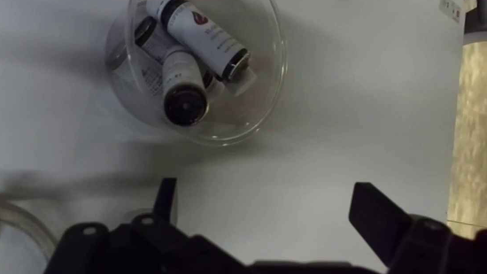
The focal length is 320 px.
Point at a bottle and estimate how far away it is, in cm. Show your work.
Pixel: (188, 25)
Opposite edges: (187, 46), (210, 19)
Apparent span = sqrt((210 - 187)^2 + (46 - 19)^2) = 35 px
Real span: about 2.3 cm
Depth = focal length * real span / apparent span = 320 * 2.3 / 35 = 21.0 cm
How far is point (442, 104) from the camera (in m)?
0.570
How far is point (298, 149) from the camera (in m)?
0.358
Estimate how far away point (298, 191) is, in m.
0.363
